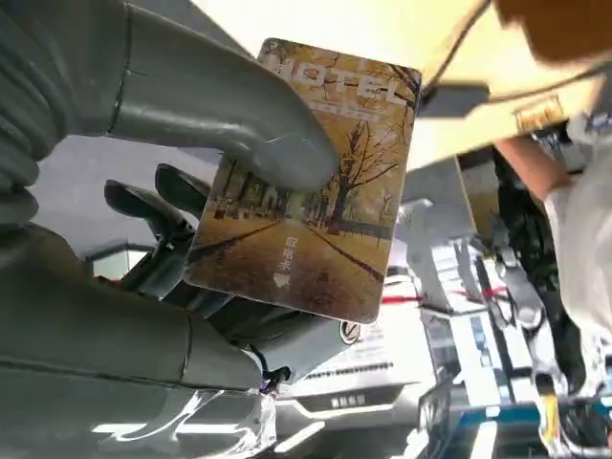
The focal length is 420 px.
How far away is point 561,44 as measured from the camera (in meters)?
0.219

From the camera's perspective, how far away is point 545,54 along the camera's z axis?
8.69 inches

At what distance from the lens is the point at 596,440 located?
184.2 cm

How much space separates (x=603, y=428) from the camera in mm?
1864
